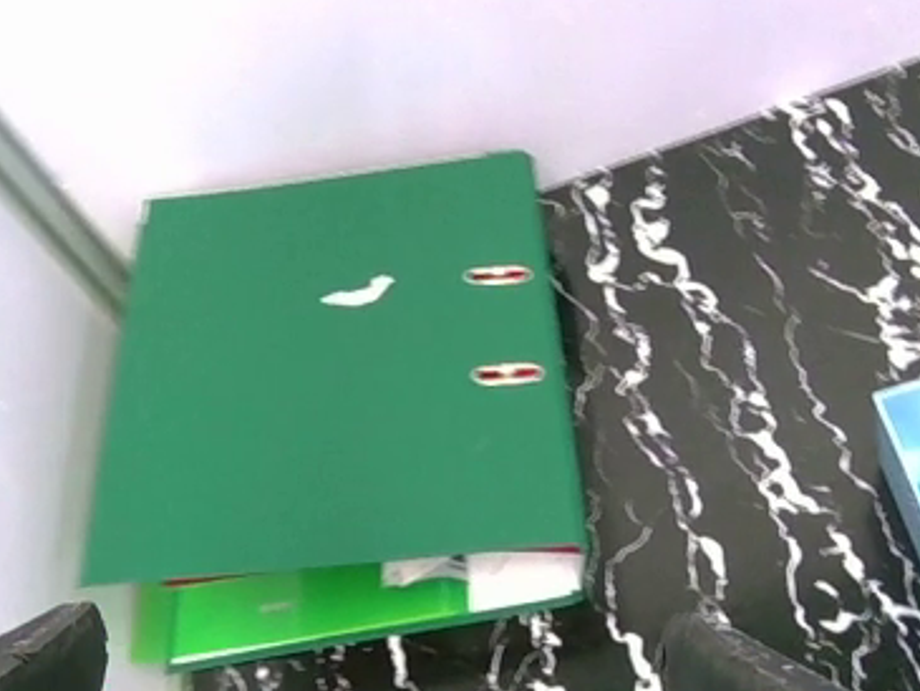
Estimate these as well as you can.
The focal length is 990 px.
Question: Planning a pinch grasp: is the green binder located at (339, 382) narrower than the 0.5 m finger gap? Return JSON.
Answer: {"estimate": true}

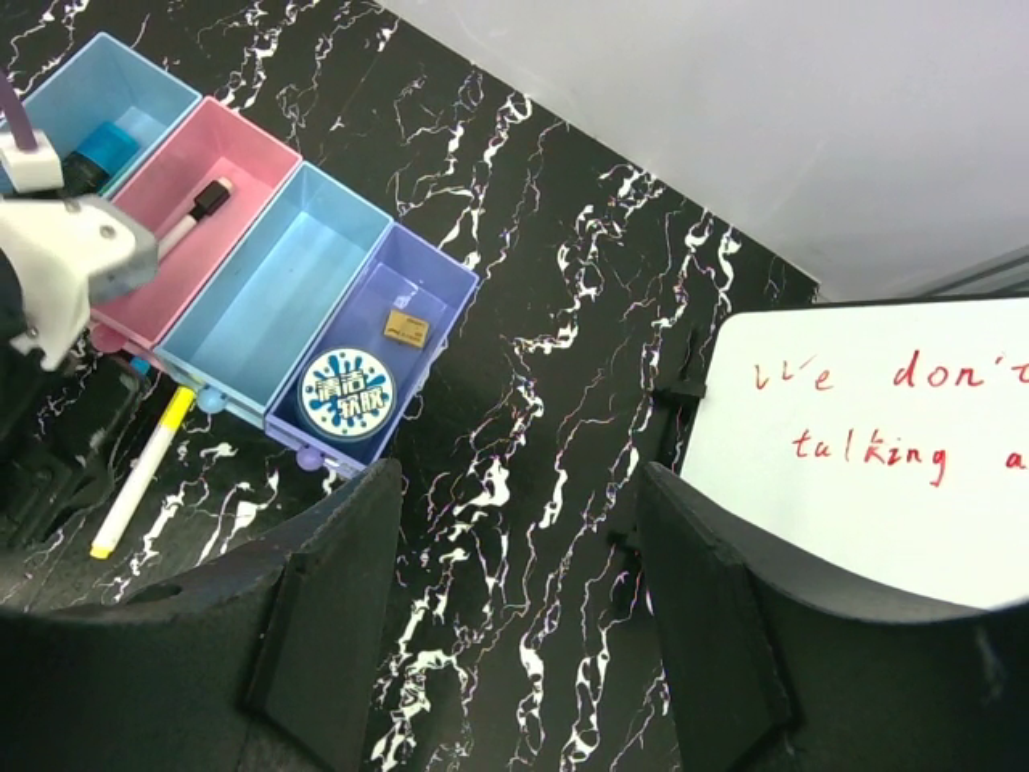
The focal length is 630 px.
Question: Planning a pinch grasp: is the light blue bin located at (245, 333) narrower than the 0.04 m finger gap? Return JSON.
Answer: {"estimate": false}

